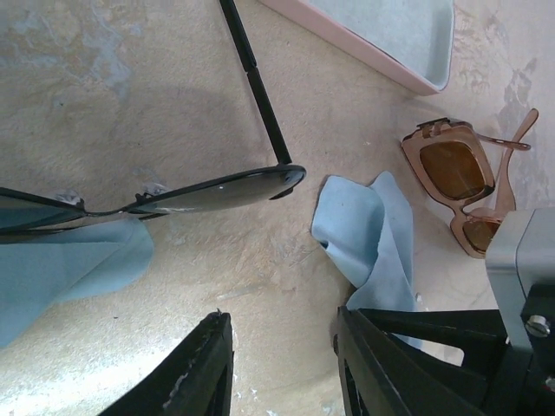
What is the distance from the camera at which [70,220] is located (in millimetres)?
109

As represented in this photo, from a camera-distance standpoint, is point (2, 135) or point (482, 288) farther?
point (482, 288)

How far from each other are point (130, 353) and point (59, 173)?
0.072 m

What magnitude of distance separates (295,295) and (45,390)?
111 mm

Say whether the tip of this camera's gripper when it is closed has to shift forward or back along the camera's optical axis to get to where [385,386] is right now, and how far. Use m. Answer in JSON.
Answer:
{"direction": "back", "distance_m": 0.038}

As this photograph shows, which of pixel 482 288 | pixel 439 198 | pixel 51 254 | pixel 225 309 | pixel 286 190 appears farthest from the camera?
pixel 482 288

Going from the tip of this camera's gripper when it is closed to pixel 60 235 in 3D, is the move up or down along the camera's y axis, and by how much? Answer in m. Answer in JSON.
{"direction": "up", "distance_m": 0.025}

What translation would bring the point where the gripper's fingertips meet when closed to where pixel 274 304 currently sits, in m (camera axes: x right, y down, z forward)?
(-0.004, 0.014, 0.076)

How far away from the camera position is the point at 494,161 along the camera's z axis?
0.312 m

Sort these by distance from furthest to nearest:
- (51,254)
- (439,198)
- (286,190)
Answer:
(439,198)
(286,190)
(51,254)

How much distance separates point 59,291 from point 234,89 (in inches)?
4.13

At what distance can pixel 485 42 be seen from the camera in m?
0.292

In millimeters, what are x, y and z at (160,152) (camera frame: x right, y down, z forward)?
(-47, -22, 135)

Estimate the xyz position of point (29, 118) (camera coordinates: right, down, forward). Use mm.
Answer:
(-81, -30, 109)

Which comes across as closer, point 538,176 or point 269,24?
point 269,24

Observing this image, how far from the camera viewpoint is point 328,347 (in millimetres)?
195

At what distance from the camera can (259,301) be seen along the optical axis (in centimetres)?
16.6

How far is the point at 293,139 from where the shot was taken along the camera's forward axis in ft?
0.569

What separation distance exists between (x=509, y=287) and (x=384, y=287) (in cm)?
11.0

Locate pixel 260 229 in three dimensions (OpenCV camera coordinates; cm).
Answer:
(-0.9, 1.0, 16.4)

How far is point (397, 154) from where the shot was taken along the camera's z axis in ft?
0.739

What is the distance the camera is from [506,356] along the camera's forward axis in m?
0.140

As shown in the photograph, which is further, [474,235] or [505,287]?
[474,235]

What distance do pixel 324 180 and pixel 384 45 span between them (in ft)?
0.320

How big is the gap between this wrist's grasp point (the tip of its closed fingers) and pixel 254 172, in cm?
4.5

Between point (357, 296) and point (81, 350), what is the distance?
0.474 ft

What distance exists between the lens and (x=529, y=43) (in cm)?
34.8
